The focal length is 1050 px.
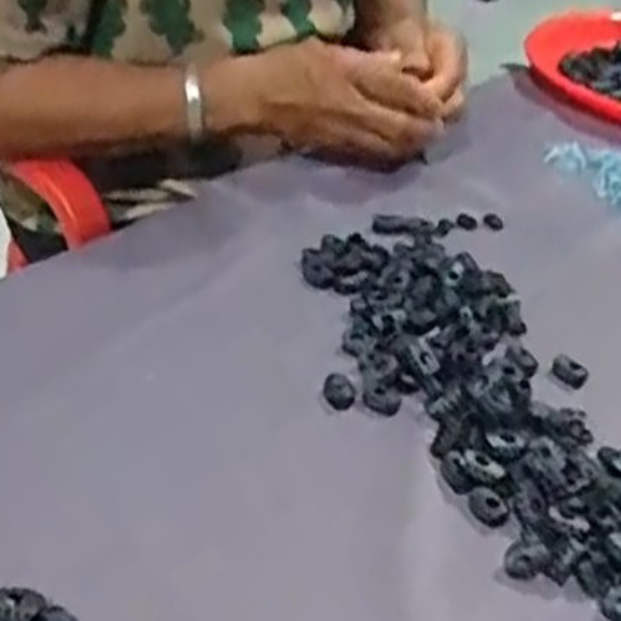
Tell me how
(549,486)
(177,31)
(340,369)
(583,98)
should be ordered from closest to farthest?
(549,486)
(340,369)
(177,31)
(583,98)

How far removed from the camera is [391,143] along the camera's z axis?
0.797 m

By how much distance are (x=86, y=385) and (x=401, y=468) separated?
0.180m

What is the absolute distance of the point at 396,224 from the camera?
742 mm

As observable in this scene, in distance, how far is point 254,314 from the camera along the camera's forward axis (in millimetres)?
646

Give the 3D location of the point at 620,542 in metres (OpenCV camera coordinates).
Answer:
(0.147, 0.110, 0.490)

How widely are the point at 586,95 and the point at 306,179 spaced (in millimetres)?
337

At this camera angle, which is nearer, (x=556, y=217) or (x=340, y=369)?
(x=340, y=369)

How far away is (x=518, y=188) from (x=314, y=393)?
0.979ft

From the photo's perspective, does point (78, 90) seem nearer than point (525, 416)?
No

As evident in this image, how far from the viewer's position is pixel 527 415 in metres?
0.558

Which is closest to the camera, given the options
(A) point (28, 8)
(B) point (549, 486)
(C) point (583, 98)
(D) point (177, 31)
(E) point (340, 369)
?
(B) point (549, 486)

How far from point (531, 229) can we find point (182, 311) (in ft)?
0.928

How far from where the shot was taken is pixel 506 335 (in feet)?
2.110

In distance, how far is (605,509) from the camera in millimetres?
504

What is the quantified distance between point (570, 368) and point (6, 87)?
45.8 centimetres

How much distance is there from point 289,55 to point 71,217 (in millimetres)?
205

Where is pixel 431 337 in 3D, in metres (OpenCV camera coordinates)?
(0.071, 0.016, 0.617)

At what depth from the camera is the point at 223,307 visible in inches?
25.51

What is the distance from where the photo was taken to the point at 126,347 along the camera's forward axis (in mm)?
608

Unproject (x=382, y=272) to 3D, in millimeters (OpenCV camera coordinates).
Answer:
(47, -25, 686)

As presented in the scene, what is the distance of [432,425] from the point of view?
1.860ft

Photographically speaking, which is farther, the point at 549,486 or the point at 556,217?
the point at 556,217
